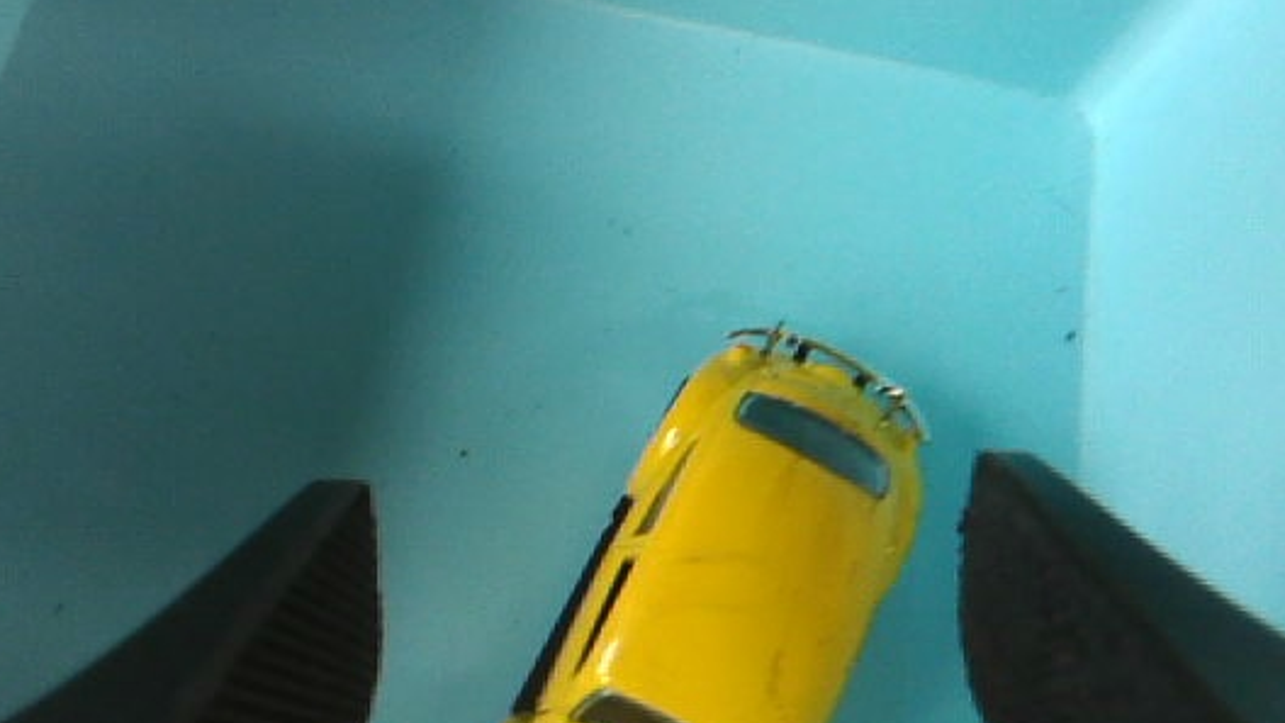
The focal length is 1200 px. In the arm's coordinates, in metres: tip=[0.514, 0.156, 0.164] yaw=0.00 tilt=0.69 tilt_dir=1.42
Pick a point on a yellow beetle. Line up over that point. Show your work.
Yellow beetle: at (738, 612)
Spot straight below the gripper: (625, 607)
Offset right in the image ≈ 0.017 m
Offset up in the image ≈ 0.000 m
Image right, in the arm's axes = (cos(yaw), sin(yaw)) = (cos(0.00), sin(0.00)) = (1.000, 0.000)
Image up, in the arm's axes = (-sin(yaw), cos(yaw)) = (0.000, 1.000)
Move = offset right * image right + offset up * image up = 0.017 * (1.000, 0.000) + 0.000 * (0.000, 1.000) = (0.017, 0.000) m
Target = tip + move = (0.514, 0.156) + (0.017, 0.000) = (0.531, 0.156) m
Length of the move = sqrt(0.017^2 + 0.000^2) = 0.017 m
Lined up already (within 0.02 m)? 0.017 < 0.02, so yes
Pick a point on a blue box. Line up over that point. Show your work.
Blue box: at (485, 147)
Spot straight below the gripper: (625, 607)
Offset right in the image ≈ -0.029 m
Offset up in the image ≈ 0.088 m
Image right, in the arm's axes = (cos(yaw), sin(yaw)) = (cos(0.00), sin(0.00)) = (1.000, 0.000)
Image up, in the arm's axes = (-sin(yaw), cos(yaw)) = (0.000, 1.000)
Move = offset right * image right + offset up * image up = -0.029 * (1.000, 0.000) + 0.088 * (0.000, 1.000) = (-0.029, 0.088) m
Target = tip + move = (0.514, 0.156) + (-0.029, 0.088) = (0.485, 0.244) m
Length of the move = sqrt((-0.029)^2 + 0.088^2) = 0.093 m
Lined up already (within 0.02 m)? 0.093 >= 0.02, so no
